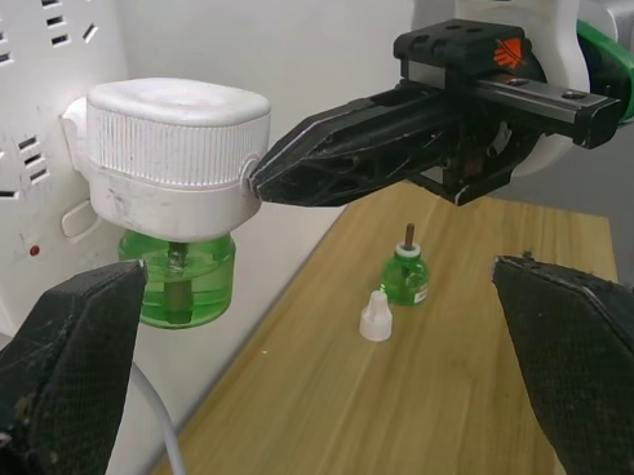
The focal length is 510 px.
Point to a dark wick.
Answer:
[409, 235]

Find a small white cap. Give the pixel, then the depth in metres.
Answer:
(376, 314), 0.430 metres

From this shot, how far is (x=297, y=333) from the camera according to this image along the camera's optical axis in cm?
44.9

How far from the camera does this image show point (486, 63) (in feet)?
0.56

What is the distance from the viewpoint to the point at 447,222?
1.970 feet

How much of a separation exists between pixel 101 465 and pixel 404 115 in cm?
13.4

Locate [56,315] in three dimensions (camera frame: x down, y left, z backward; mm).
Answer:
(11, 38, -71)

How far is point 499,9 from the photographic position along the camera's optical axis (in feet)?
0.61

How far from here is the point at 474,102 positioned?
175mm

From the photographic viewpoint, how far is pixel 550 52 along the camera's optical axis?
18.2 centimetres

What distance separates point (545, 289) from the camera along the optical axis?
0.09 metres

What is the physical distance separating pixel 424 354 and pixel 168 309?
11.74 inches

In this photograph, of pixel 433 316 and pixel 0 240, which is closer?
pixel 0 240

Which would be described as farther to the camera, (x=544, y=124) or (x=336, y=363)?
(x=336, y=363)

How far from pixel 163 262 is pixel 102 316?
90 millimetres

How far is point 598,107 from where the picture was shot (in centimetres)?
15.3

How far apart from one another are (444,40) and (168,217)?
4.31 inches

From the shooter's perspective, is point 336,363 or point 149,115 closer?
point 149,115

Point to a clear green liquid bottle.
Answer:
(177, 280)

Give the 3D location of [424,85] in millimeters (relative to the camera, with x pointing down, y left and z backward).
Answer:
(-54, -38, -183)
